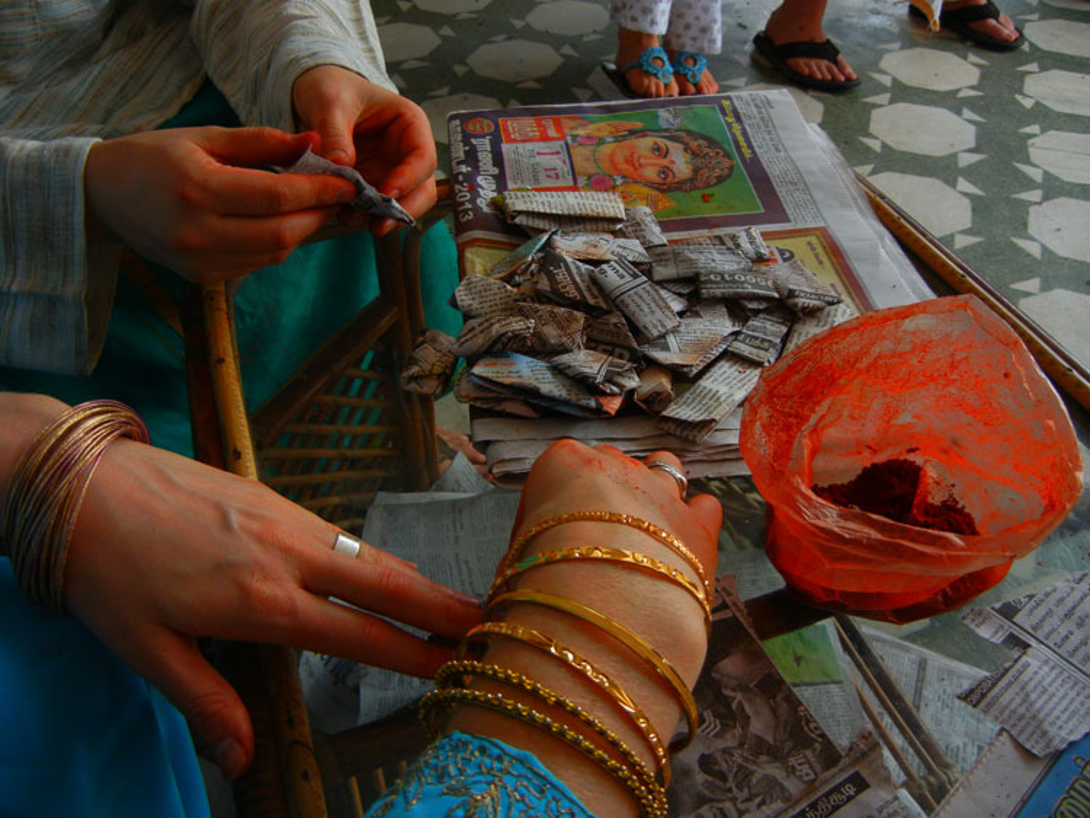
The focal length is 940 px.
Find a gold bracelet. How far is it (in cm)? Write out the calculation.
Location: (606, 557)
Edge pixels: (507, 568), (702, 589)
Apparent span = sqrt((702 - 507)^2 + (589 - 568)^2) = 196 px
Real span: about 6.6 cm
Distance from the camera = focal length * real span / apparent span = 940 * 6.6 / 196 = 31.7 cm
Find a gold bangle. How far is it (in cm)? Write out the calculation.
Location: (545, 698)
Edge pixels: (455, 660), (659, 785)
Apparent span = sqrt((659 - 455)^2 + (785 - 660)^2) = 239 px
Real span: about 7.2 cm
Distance from the camera = focal length * real span / apparent span = 940 * 7.2 / 239 = 28.3 cm
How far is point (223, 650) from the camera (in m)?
0.320
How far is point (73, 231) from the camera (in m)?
0.402
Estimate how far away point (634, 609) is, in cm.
30.9
